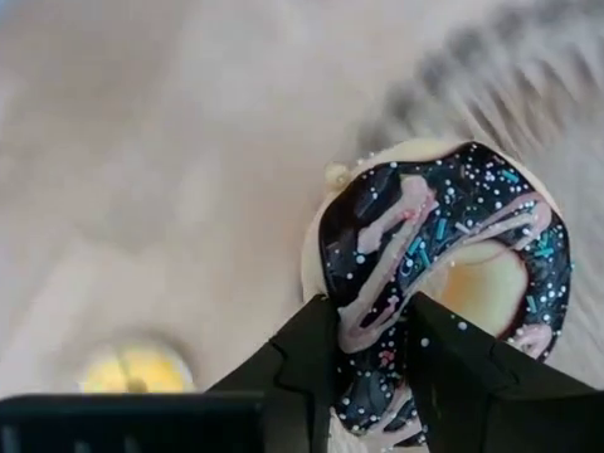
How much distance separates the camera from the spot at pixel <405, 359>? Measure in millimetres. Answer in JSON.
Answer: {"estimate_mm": 96}
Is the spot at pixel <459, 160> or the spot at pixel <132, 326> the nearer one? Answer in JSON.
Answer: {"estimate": "spot at pixel <459, 160>"}
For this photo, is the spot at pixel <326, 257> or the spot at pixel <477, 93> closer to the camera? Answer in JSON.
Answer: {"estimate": "spot at pixel <326, 257>"}
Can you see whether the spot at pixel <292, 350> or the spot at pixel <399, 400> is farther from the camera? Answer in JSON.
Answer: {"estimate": "spot at pixel <399, 400>"}
